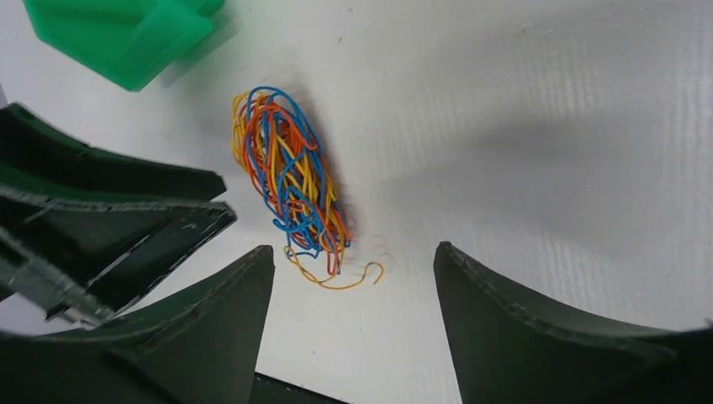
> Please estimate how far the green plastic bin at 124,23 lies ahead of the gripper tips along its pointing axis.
22.4 cm or so.
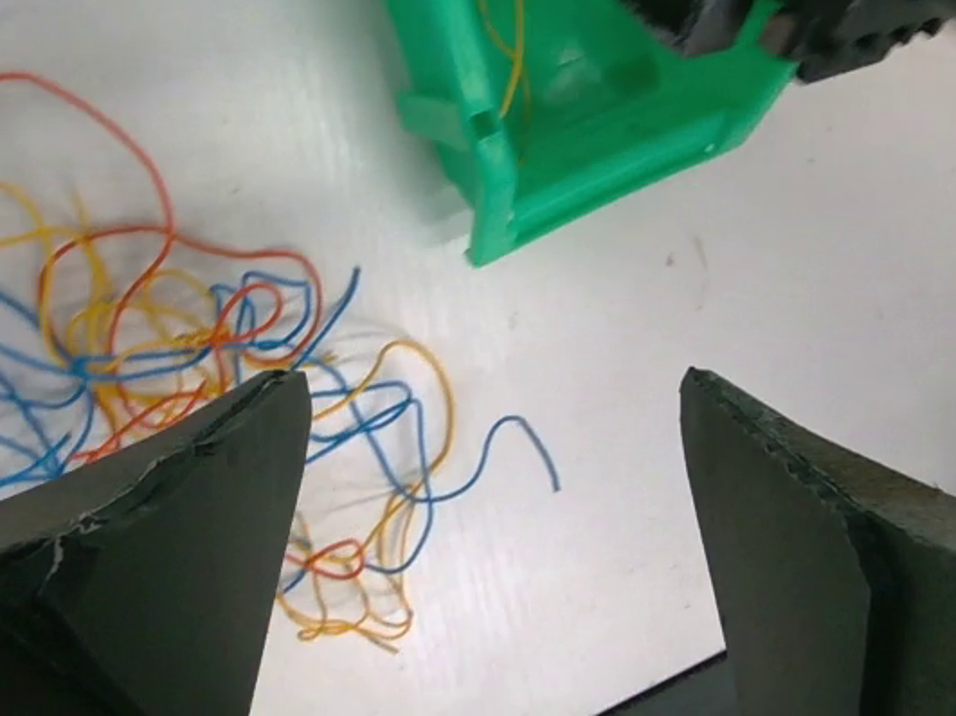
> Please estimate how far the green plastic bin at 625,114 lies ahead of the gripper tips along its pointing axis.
16.8 cm or so.
